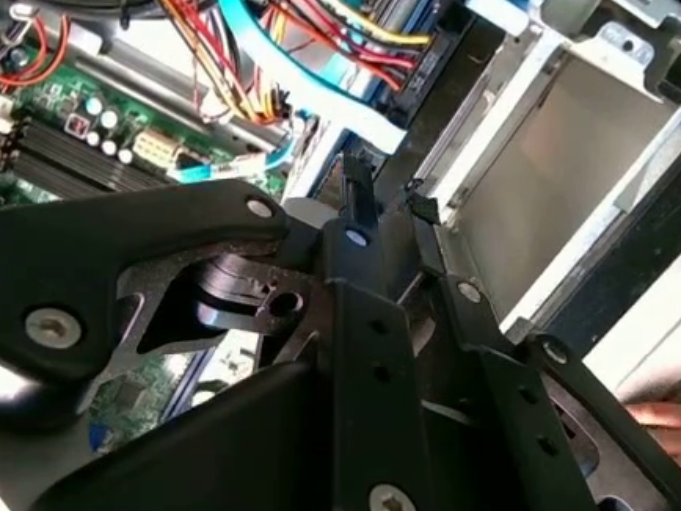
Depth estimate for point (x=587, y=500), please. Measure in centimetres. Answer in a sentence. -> Measured from the camera, point (x=587, y=500) is 7.9 centimetres away.
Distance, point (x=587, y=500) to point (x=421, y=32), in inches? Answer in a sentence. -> distance from point (x=587, y=500) to point (x=421, y=32) is roughly 5.3 inches
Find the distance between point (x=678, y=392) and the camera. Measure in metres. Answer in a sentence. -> Along the camera's viewing axis, point (x=678, y=392) is 0.422 metres out.
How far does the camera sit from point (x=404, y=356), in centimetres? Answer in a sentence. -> Point (x=404, y=356) appears at a camera distance of 8.9 centimetres.
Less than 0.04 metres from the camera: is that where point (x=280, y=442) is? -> no
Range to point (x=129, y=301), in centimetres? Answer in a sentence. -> The z-distance from the camera to point (x=129, y=301) is 8.8 centimetres.
